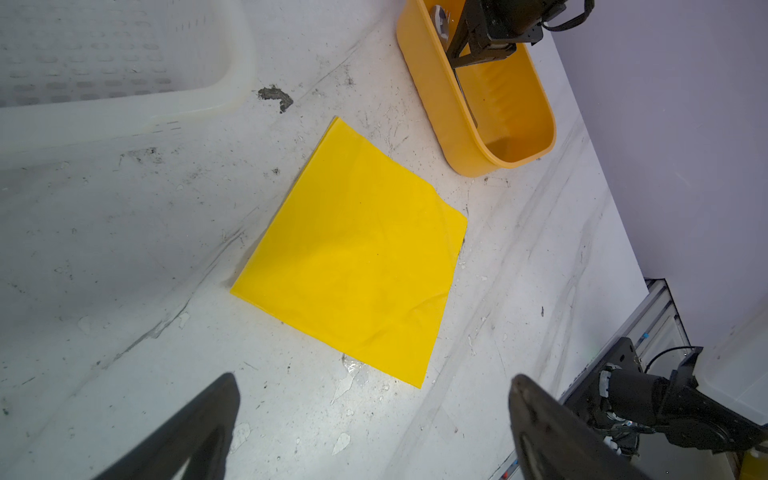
Estimate how far from the lens the orange tub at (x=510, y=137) is.
Answer:
about 16.0 inches
Which direction and how far sideways to align the fingertips with the orange tub?
Answer:
right: 8.1 inches
